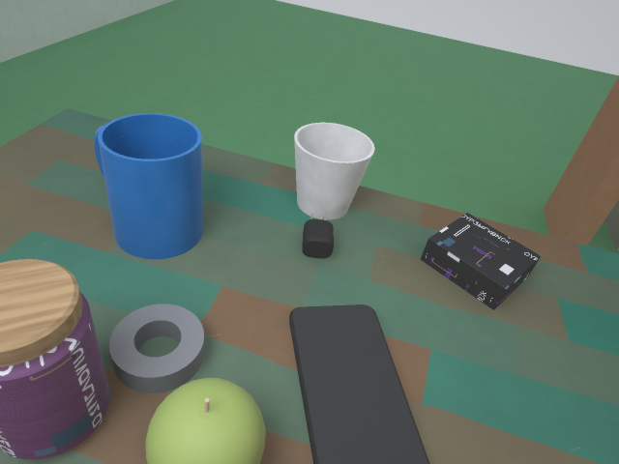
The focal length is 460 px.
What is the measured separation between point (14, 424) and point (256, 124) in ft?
7.68

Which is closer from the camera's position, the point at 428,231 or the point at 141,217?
the point at 141,217

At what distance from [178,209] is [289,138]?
6.791 ft

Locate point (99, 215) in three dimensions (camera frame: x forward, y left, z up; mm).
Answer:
(447, 203, 16)

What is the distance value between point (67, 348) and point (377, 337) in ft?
0.73

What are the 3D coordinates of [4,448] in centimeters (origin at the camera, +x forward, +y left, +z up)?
(26.2, 17.3, -12.3)

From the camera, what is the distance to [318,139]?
0.50 m

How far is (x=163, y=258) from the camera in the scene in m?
0.41

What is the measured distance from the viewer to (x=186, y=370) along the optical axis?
0.32 meters

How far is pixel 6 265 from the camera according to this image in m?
0.25

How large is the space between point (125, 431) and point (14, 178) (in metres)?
0.32

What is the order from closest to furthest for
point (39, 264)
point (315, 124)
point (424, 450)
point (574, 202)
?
point (39, 264) → point (424, 450) → point (315, 124) → point (574, 202)

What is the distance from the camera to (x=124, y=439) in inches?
11.36

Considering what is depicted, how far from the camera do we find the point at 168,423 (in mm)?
243

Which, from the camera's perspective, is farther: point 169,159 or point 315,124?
point 315,124

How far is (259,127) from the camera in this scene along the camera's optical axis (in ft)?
8.06

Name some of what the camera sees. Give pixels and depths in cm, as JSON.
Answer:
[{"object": "box", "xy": [480, 259], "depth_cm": 42.8}, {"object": "cup", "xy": [328, 177], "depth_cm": 44.6}, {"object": "plug", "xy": [317, 238], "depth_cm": 42.5}, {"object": "mug", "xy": [153, 188], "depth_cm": 36.4}]

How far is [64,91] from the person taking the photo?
2467 millimetres
